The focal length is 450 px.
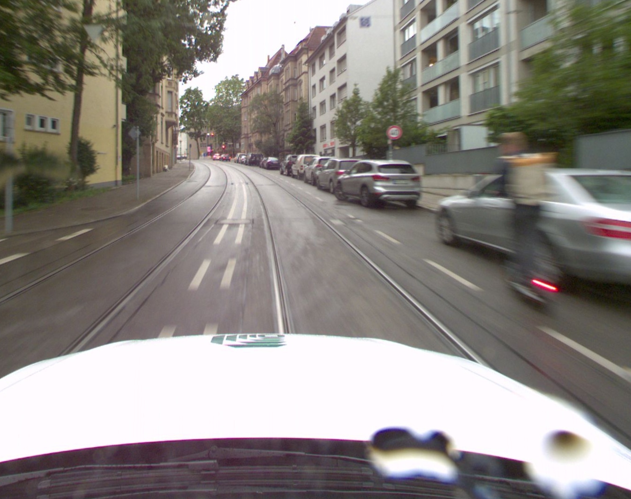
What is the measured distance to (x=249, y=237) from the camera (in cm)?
922

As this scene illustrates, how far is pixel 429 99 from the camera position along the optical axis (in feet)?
102

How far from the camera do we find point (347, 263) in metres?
6.94

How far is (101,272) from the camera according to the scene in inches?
246

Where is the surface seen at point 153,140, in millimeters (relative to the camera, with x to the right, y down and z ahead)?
(-14014, -9054, 36368)

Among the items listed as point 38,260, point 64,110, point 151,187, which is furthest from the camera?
point 151,187

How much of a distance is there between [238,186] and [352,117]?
43.5 feet

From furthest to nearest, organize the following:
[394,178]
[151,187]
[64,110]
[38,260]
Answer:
[151,187], [64,110], [394,178], [38,260]

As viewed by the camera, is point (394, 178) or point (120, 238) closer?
point (120, 238)

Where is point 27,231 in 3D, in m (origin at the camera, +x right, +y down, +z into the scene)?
(-7.04, -0.34, 10.20)

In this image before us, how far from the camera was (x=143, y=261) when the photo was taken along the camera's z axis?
6.90 metres

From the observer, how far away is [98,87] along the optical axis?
2180 cm

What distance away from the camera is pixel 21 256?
7070 millimetres

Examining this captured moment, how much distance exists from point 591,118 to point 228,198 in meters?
12.0

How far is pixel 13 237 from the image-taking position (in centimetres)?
945

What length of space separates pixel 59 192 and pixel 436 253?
620 inches

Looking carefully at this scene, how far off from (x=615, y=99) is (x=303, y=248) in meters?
9.29

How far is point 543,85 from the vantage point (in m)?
13.2

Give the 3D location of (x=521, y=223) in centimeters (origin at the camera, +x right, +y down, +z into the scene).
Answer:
(219, -33, 544)

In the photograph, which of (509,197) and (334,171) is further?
(334,171)

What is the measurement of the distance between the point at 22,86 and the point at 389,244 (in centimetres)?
1276

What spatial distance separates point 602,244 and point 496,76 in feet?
68.6

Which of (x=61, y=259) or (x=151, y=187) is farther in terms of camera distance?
(x=151, y=187)
